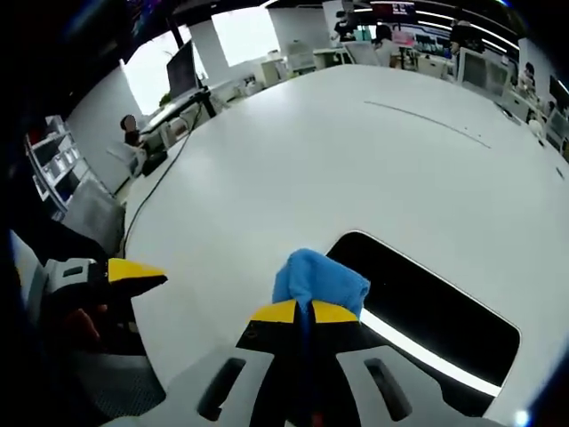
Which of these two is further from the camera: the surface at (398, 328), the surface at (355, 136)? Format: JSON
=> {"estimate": "surface at (355, 136)"}
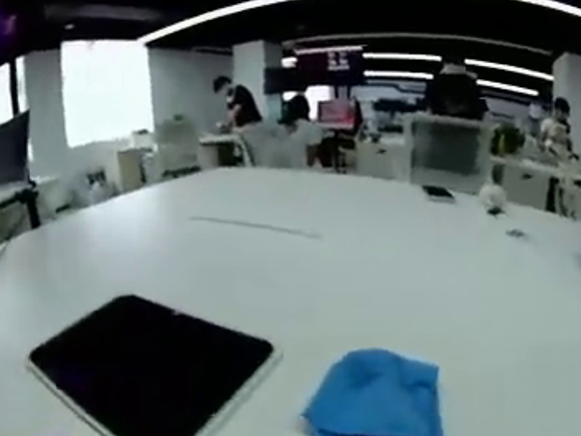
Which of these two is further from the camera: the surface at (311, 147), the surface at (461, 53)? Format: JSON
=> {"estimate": "surface at (461, 53)"}
